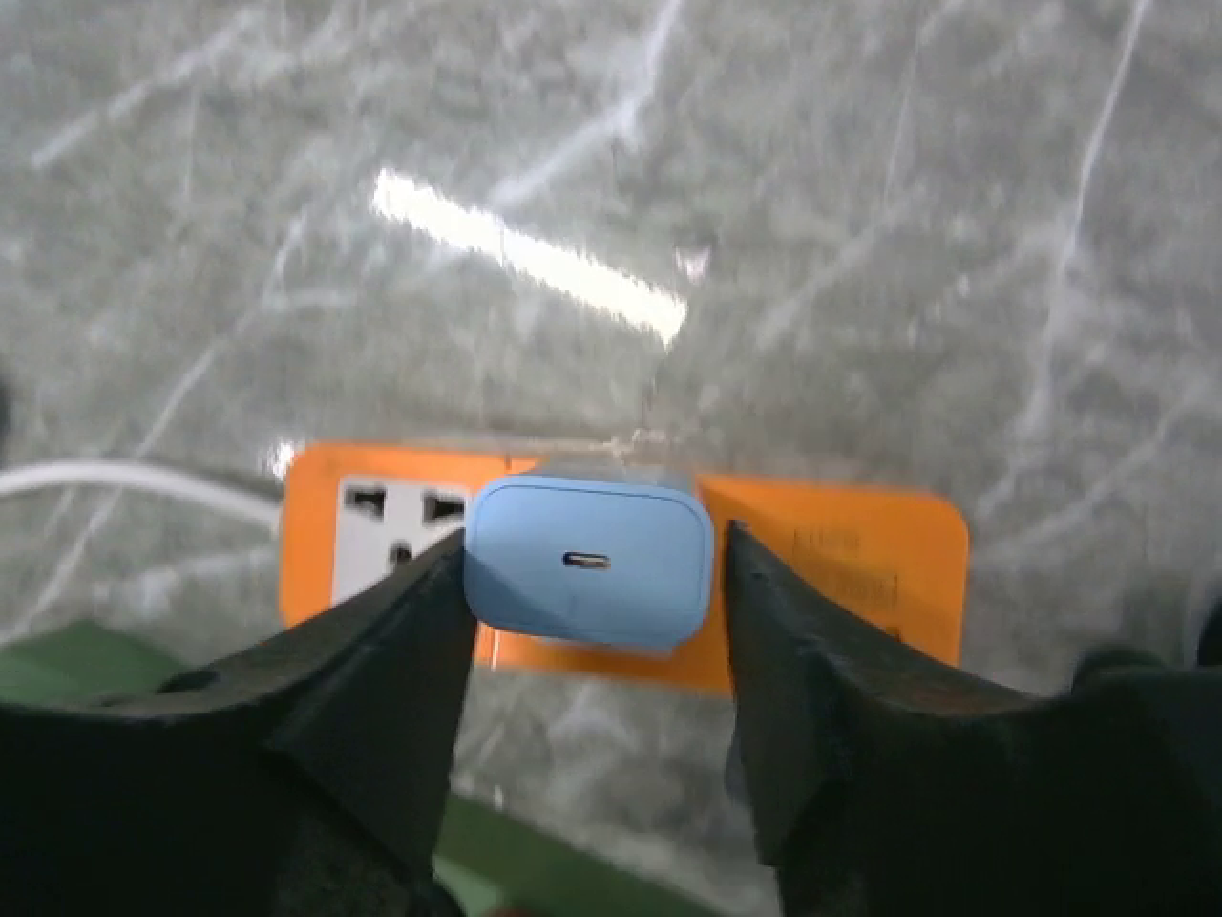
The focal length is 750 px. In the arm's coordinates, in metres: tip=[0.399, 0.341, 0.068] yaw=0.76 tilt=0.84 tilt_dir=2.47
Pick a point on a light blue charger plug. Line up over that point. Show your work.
Light blue charger plug: at (587, 554)
Spot straight below the gripper: (598, 547)
Offset right in the image: about 0.002 m
Offset up in the image: about 0.002 m
Image right, in the arm's axes = (cos(yaw), sin(yaw)) = (cos(0.76), sin(0.76)) = (0.725, 0.689)
Image up, in the arm's axes = (-sin(yaw), cos(yaw)) = (-0.689, 0.725)
Move = offset right * image right + offset up * image up = 0.002 * (0.725, 0.689) + 0.002 * (-0.689, 0.725) = (0.000, 0.003) m
New position = tip + move = (0.399, 0.341) + (0.000, 0.003) = (0.399, 0.344) m
Length of the move = sqrt(0.000^2 + 0.003^2) = 0.003 m
Already lined up (within 0.02 m)? 0.003 < 0.02, so yes
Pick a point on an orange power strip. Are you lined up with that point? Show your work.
Orange power strip: at (884, 553)
Spot straight below the gripper: (598, 547)
Offset right in the image: about 0.059 m
Offset up in the image: about -0.003 m
Image right, in the arm's axes = (cos(yaw), sin(yaw)) = (cos(0.76), sin(0.76)) = (0.725, 0.689)
Image up, in the arm's axes = (-sin(yaw), cos(yaw)) = (-0.689, 0.725)
Move = offset right * image right + offset up * image up = 0.059 * (0.725, 0.689) + (-0.003) * (-0.689, 0.725) = (0.045, 0.038) m
New position = tip + move = (0.399, 0.341) + (0.045, 0.038) = (0.444, 0.379) m
Length of the move = sqrt(0.045^2 + 0.038^2) = 0.059 m
Lined up (within 0.02 m)? 0.059 >= 0.02, so no
